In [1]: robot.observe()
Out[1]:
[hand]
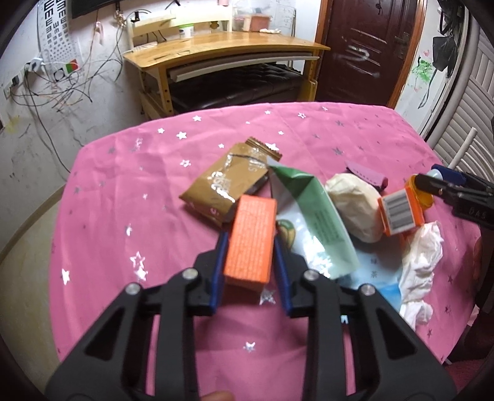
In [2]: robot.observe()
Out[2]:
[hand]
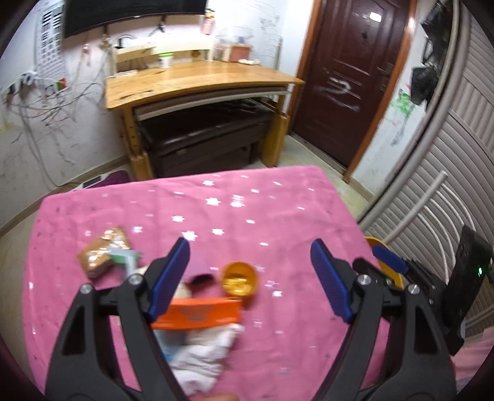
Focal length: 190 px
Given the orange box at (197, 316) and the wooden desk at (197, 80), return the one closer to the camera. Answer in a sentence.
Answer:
The orange box sits closer.
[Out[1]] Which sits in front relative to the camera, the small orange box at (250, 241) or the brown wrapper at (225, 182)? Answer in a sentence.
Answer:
That's the small orange box.
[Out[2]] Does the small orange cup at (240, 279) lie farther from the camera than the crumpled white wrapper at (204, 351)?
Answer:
yes
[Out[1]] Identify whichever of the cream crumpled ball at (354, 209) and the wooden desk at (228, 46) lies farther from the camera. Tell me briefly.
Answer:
Farther: the wooden desk
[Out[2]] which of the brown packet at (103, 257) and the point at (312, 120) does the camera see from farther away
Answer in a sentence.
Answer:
I think the point at (312, 120).
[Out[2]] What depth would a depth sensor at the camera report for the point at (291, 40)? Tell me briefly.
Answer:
Maybe 1.37 metres.
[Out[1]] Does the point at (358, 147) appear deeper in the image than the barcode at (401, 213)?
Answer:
yes
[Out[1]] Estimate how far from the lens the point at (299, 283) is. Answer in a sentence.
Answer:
It's about 0.07 metres away.
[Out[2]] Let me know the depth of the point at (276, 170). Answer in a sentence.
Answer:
The point at (276, 170) sits about 0.34 metres away.
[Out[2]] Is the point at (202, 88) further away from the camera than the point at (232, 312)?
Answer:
yes
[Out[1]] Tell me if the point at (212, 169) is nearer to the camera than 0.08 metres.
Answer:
no
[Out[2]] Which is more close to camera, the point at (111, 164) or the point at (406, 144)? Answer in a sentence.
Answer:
That's the point at (406, 144).
